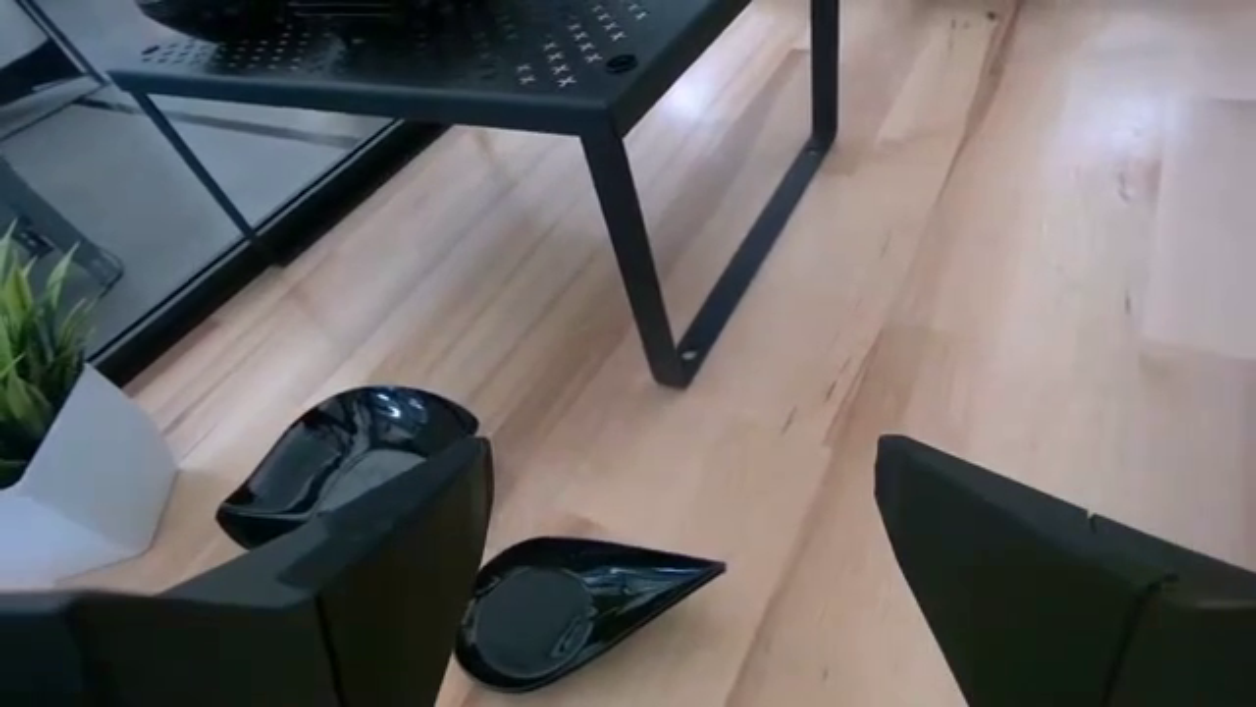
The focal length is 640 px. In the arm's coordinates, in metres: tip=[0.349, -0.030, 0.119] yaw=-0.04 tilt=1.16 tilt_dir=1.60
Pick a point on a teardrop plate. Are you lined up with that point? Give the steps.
Teardrop plate: pixel (579, 609)
Spot straight below the gripper: below the picture
Error right in the picture ≈ -0.047 m
Error up in the picture ≈ 0.032 m
Picture right, in the arm's axes = (cos(yaw), sin(yaw)) = (cos(-0.04), sin(-0.04)) = (0.999, -0.040)
Picture up, in the arm's axes = (-sin(yaw), cos(yaw)) = (0.040, 0.999)
Move = error right × picture right + error up × picture up = -0.047 × (0.999, -0.040) + 0.032 × (0.040, 0.999) = (-0.046, 0.034) m
New position = tip + move = (0.349, -0.030) + (-0.046, 0.034) = (0.303, 0.004) m
Distance to move = √((-0.046)² + 0.034²) = 0.057 m
Lined up (within 0.02 m)? 0.057 ≥ 0.02, so no
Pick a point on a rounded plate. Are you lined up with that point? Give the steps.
Rounded plate: pixel (346, 462)
Spot straight below the gripper: below the picture
Error right in the picture ≈ -0.153 m
Error up in the picture ≈ 0.100 m
Picture right, in the arm's axes = (cos(yaw), sin(yaw)) = (cos(-0.04), sin(-0.04)) = (0.999, -0.040)
Picture up, in the arm's axes = (-sin(yaw), cos(yaw)) = (0.040, 0.999)
Move = error right × picture right + error up × picture up = -0.153 × (0.999, -0.040) + 0.100 × (0.040, 0.999) = (-0.149, 0.106) m
New position = tip + move = (0.349, -0.030) + (-0.149, 0.106) = (0.200, 0.076) m
Distance to move = √((-0.149)² + 0.106²) = 0.183 m
Lined up (within 0.02 m)? 0.183 ≥ 0.02, so no
